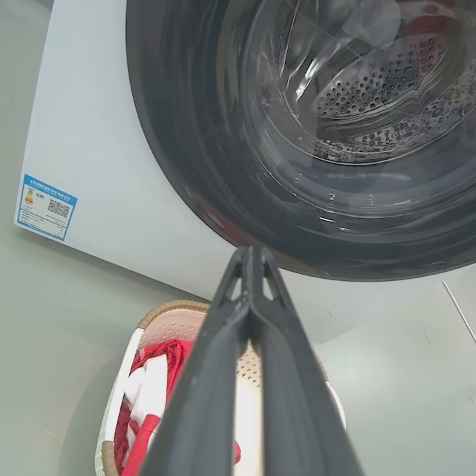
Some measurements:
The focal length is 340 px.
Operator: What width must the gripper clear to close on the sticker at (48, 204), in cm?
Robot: Approximately 7.8 centimetres.
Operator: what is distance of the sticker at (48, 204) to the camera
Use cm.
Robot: Approximately 49.4 centimetres.
